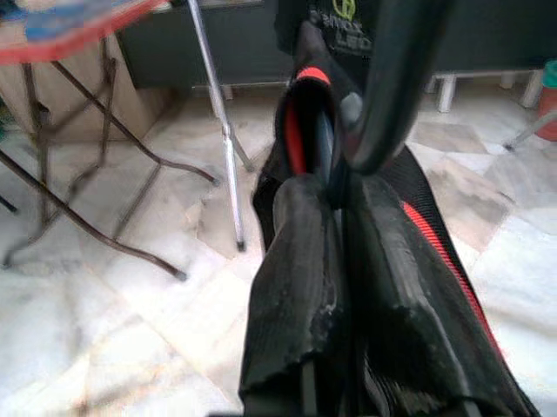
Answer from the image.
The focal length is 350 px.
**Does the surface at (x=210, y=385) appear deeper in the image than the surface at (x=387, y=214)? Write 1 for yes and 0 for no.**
1

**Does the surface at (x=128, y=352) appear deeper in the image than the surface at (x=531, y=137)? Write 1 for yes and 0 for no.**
0

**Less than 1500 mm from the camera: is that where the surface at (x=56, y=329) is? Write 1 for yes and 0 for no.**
1

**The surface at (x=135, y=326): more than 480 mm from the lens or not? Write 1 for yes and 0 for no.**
1

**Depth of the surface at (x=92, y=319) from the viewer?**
937 mm.

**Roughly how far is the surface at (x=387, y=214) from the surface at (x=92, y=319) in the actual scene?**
1060 mm.

